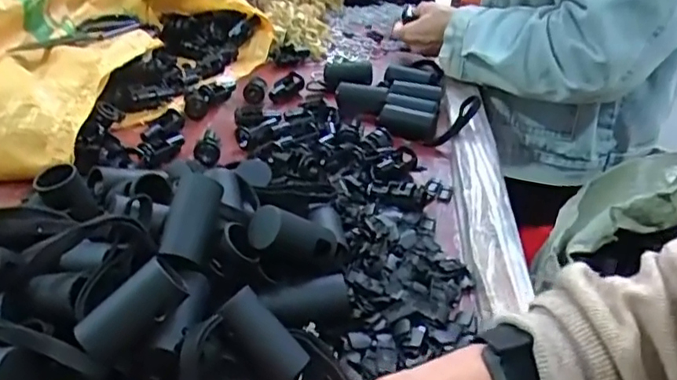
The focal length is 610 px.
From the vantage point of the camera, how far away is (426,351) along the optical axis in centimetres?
41.0

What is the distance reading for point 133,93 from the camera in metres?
0.725

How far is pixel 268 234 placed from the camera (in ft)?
1.329

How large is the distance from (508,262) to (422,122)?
246 millimetres

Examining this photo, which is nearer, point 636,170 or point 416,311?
point 416,311

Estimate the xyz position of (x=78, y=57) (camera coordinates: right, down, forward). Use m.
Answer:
(-0.306, -0.155, 0.720)

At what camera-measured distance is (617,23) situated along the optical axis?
0.612 metres

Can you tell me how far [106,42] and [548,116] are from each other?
555 millimetres

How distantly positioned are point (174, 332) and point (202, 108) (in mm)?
414

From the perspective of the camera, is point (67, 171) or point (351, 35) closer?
point (67, 171)

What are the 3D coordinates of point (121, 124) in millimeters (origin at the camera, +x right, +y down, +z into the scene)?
(-252, -76, 710)

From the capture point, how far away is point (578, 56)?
63.8 centimetres

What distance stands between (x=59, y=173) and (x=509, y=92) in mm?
523

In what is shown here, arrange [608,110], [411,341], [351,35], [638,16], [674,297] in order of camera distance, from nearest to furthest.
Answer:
[674,297] → [411,341] → [638,16] → [608,110] → [351,35]

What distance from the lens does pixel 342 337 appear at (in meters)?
0.423

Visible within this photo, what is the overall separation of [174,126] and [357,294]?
0.352 m

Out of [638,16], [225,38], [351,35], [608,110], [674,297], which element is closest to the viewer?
[674,297]

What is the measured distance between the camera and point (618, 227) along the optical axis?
1.862 feet

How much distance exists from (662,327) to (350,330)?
7.73 inches

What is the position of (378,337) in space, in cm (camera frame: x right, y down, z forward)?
(2.8, 10.3, 42.7)

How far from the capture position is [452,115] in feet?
2.370

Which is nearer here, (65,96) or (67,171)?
(67,171)

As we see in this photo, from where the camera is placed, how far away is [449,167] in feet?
2.122
